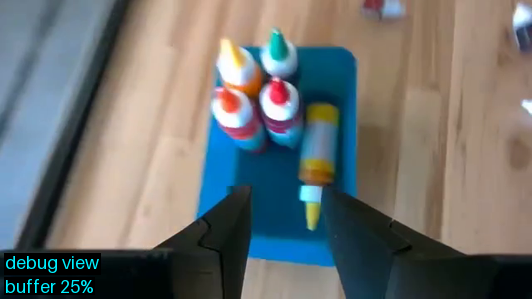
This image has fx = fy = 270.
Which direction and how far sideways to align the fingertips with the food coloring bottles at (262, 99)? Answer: left by 15 millimeters
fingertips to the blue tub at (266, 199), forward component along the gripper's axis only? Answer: 146 millimeters
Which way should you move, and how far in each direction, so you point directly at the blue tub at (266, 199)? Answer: left by 12 millimeters, down by 84 millimeters
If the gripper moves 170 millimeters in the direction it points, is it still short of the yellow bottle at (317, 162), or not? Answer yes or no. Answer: no
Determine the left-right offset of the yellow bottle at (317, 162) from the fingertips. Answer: right by 34 millimeters
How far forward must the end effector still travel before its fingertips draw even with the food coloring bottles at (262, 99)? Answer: 114 millimeters
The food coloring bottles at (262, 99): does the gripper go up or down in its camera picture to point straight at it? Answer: up
